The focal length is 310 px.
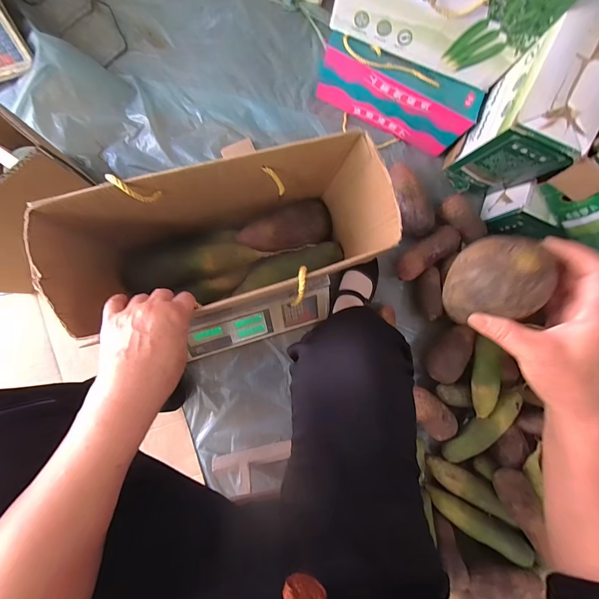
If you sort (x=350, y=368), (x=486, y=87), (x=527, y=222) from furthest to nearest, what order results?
(x=527, y=222) > (x=486, y=87) > (x=350, y=368)

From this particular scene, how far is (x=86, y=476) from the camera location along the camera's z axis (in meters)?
0.215

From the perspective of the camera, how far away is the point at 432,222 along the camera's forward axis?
2.270 ft

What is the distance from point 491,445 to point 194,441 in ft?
2.147

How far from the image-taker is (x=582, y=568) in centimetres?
26.4

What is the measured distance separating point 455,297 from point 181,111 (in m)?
0.707

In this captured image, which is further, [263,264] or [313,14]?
[313,14]

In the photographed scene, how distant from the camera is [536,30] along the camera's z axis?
20.23 inches

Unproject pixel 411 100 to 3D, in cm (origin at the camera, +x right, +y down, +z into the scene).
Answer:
(23.2, -41.4, 63.5)

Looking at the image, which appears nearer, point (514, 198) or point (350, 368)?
point (350, 368)

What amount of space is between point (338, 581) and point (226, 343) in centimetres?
44.5

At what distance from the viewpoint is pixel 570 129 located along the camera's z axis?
502mm

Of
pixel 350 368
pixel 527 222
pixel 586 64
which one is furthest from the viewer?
pixel 527 222

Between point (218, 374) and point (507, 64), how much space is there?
83.7 cm

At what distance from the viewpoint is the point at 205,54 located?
69.3 centimetres

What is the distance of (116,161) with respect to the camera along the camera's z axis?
65.8cm

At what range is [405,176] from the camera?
69.2 centimetres

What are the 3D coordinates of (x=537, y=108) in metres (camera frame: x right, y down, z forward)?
(0.387, -0.311, 0.498)

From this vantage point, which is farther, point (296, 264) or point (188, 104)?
point (188, 104)

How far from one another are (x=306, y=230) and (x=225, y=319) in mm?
238

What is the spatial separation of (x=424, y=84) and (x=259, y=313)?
0.570 m

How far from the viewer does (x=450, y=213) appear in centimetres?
71.2

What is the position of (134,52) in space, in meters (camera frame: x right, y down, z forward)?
(-0.364, -0.544, 0.672)
